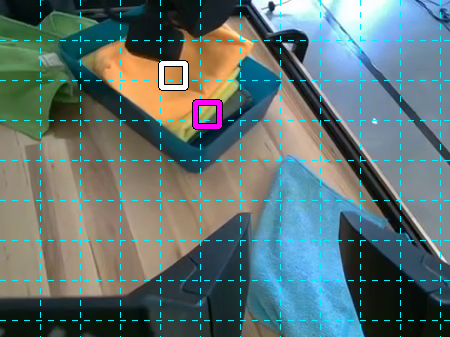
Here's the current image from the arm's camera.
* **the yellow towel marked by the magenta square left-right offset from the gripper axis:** left: 9.1 cm
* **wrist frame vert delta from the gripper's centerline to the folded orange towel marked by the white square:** up: 1.4 cm
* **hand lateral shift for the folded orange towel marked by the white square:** left: 13.8 cm
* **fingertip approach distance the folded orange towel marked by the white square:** 38.8 cm
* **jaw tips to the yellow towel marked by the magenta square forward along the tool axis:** 37.6 cm
